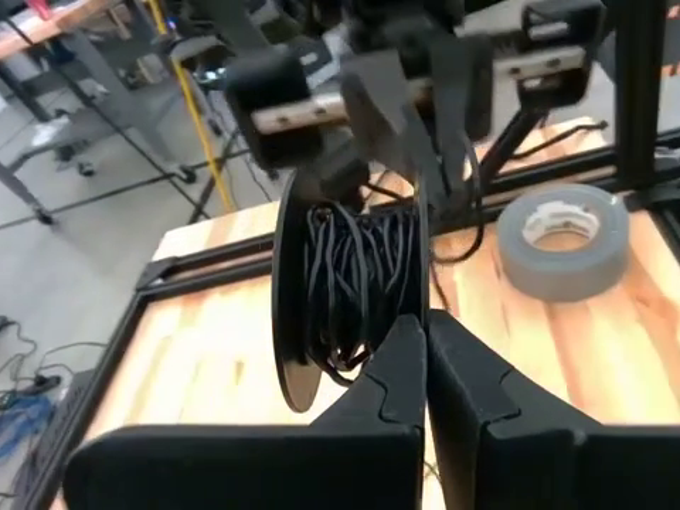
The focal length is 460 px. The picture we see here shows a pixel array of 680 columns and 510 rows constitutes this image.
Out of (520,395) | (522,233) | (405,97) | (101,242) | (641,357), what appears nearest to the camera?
(520,395)

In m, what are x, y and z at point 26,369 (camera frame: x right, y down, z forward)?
(-1.390, 0.508, 2.140)

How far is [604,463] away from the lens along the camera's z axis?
0.034 meters

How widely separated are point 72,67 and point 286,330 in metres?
3.704

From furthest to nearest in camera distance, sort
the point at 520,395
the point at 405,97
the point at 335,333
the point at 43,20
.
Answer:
1. the point at 43,20
2. the point at 405,97
3. the point at 335,333
4. the point at 520,395

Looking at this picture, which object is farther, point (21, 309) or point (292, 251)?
point (21, 309)

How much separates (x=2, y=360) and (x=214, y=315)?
215.2 cm

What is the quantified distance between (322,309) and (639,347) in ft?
1.310

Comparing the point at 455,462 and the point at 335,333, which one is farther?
the point at 335,333

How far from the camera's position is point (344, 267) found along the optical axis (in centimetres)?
12.7

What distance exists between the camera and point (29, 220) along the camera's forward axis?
339.5 cm

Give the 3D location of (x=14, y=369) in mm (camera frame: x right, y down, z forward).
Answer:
(-1461, 516, 2174)

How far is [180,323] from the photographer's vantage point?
2.283 feet

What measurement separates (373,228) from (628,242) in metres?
0.421

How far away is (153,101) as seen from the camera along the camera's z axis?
2.963 metres

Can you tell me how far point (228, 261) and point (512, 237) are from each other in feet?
1.462

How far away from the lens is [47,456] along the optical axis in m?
0.594

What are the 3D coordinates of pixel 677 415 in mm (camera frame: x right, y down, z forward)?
(278, 132, 351)

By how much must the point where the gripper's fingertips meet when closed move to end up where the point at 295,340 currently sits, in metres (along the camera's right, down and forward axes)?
(-0.031, 0.003, 0.019)

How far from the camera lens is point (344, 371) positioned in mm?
133

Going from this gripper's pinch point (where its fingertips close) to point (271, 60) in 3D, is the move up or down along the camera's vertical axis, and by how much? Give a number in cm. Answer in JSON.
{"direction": "up", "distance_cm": 11.3}

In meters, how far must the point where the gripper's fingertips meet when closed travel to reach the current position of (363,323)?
0.019

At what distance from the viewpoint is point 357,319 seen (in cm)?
12.4

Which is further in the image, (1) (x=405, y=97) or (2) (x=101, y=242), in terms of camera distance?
(2) (x=101, y=242)

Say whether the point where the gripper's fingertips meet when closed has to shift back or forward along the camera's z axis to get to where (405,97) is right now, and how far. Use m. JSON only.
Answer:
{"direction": "forward", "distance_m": 0.096}

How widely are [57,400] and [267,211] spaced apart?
1.608 meters

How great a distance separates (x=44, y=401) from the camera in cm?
191.9
